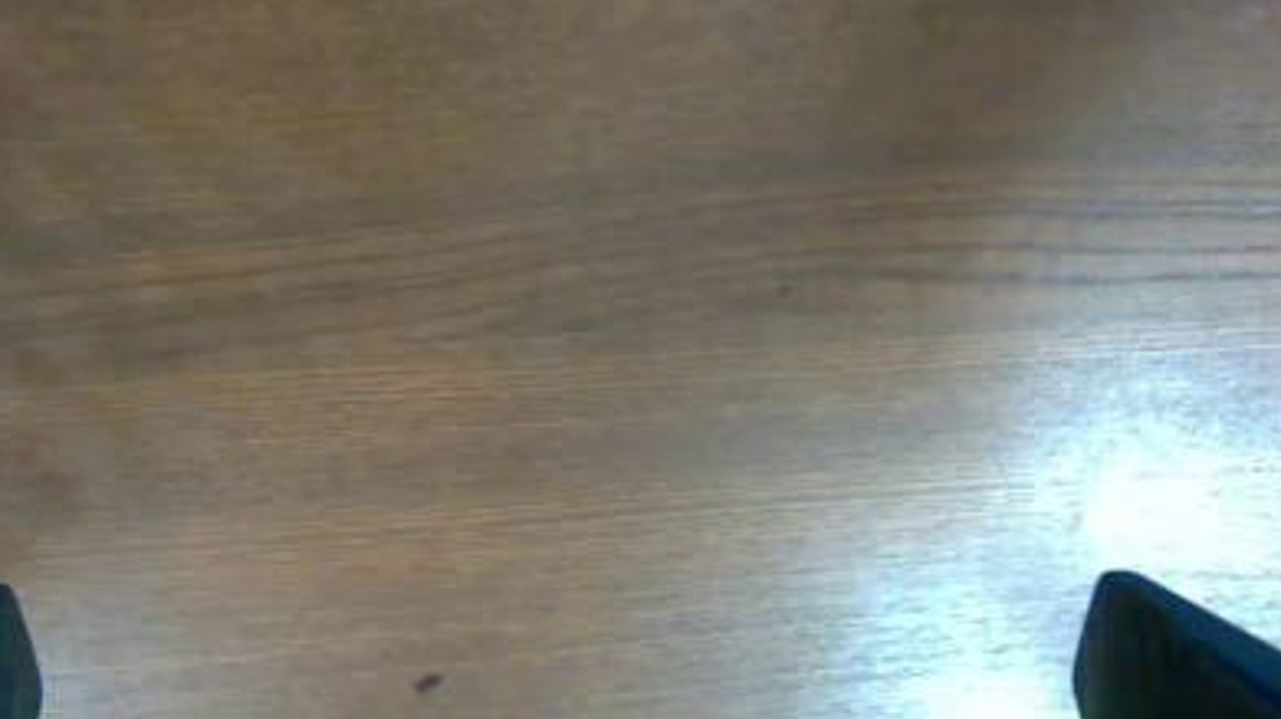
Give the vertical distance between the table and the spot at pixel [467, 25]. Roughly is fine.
Roughly 0 mm

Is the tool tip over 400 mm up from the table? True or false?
False

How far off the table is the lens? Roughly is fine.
Roughly 309 mm

